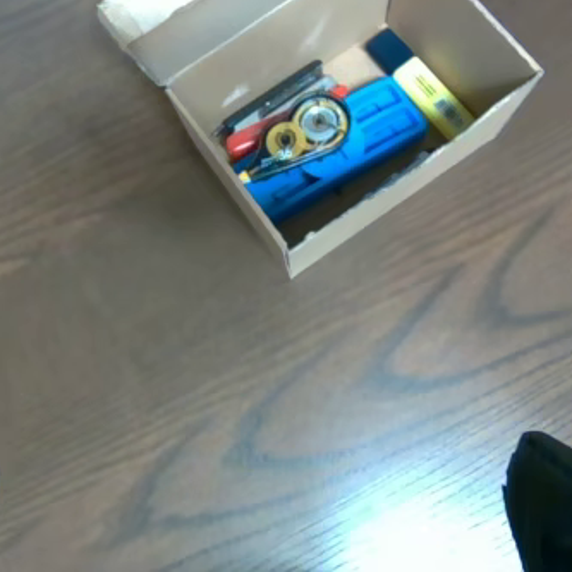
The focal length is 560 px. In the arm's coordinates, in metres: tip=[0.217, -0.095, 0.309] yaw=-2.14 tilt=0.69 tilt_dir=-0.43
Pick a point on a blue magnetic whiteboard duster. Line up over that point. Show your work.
Blue magnetic whiteboard duster: pixel (387, 117)
Spot straight below the gripper: (291, 406)
Offset right in the image: about 0.074 m
Offset up in the image: about 0.210 m
Image right, in the arm's axes = (cos(yaw), sin(yaw)) = (cos(-2.14), sin(-2.14)) = (-0.539, -0.842)
Image up, in the arm's axes = (-sin(yaw), cos(yaw)) = (0.842, -0.539)
Move = offset right * image right + offset up * image up = 0.074 * (-0.539, -0.842) + 0.210 * (0.842, -0.539) = (0.137, -0.175) m
Target = tip + move = (0.217, -0.095) + (0.137, -0.175) = (0.354, -0.270) m
Length of the move = sqrt(0.137^2 + (-0.175)^2) = 0.222 m
Lined up already (within 0.02 m)? 0.222 >= 0.02, so no
